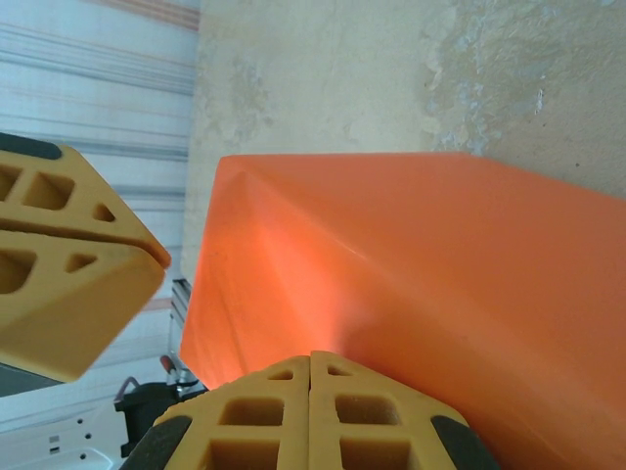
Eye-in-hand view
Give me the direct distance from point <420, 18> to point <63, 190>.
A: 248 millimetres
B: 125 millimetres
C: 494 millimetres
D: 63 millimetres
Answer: A: 248 millimetres
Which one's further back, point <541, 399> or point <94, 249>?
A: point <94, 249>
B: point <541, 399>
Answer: A: point <94, 249>
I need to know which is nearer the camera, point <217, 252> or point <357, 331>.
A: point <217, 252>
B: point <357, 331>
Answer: B: point <357, 331>
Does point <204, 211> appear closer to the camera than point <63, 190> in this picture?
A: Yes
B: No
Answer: B: No
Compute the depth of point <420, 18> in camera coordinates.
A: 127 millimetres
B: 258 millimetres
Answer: B: 258 millimetres
